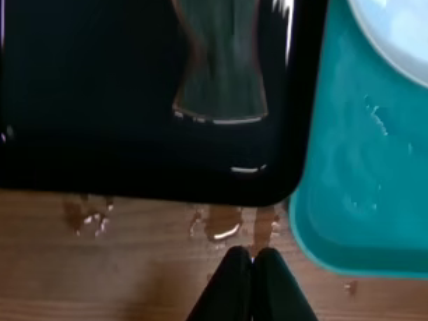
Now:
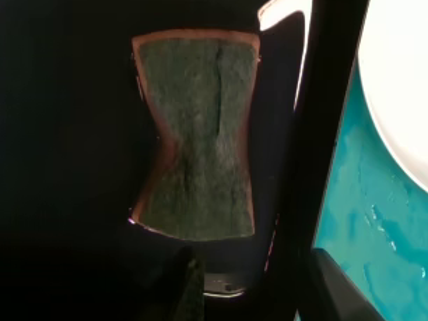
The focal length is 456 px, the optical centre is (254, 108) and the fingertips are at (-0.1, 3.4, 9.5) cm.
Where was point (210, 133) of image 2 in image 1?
[227, 35]
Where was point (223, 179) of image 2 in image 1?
[240, 72]
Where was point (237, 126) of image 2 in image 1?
[248, 29]
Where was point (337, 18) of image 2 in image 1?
out of view
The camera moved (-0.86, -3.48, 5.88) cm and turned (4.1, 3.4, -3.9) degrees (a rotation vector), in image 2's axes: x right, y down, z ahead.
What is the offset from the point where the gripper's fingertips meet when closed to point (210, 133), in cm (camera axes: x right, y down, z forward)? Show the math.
In image 1: (227, 35)
Lens distortion: small
With the camera's turn undone = (227, 35) rotated by (-4.1, -3.4, 3.9) degrees = (204, 65)
Shift in y = 65 − 133 = -68 px
Pixels from centre = 65 − 108 = -43 px
Depth = (focal length × move down − pixels from centre × move ahead) / shift = (456 × (-3.48) − (-43) × 5.88) / (-68) = (-1586.88 − (-252.84)) / (-68) = -1334.04 / (-68) = 19.6 cm
Right of the camera = (x − centre x) × depth / focal length = (210 − 254) × 19.6 / 456 = -1.9 cm
Down from the camera = (y − centre y) × depth / focal length = (133 − 108) × 19.6 / 456 = 1.1 cm
Offset = (right, down, depth) − fingertips = (-1.9, 1.1, 19.6) − (-0.1, 3.4, 9.5) = (-1.8, -2.3, 10.1) cm
Between the fingers? no
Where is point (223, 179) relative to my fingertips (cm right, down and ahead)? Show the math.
In image 1: (240, 72)
Lens distortion: small
With the camera's turn undone = (240, 72) rotated by (-4.1, -3.4, 3.9) degrees = (214, 103)
Shift in y = 103 − 179 = -76 px
Pixels from centre = 103 − 108 = -5 px
Depth = (focal length × move down − pixels from centre × move ahead) / shift = (456 × (-3.48) − (-5) × 5.88) / (-76) = (-1586.88 − (-29.4)) / (-76) = -1557.48 / (-76) = 20.5 cm
Right of the camera = (x − centre x) × depth / focal length = (223 − 254) × 20.5 / 456 = -1.4 cm
Down from the camera = (y − centre y) × depth / focal length = (179 − 108) × 20.5 / 456 = 3.2 cm
Offset = (right, down, depth) − fingertips = (-1.4, 3.2, 20.5) − (-0.1, 3.4, 9.5) = (-1.3, -0.2, 11.0) cm
Between the fingers? no
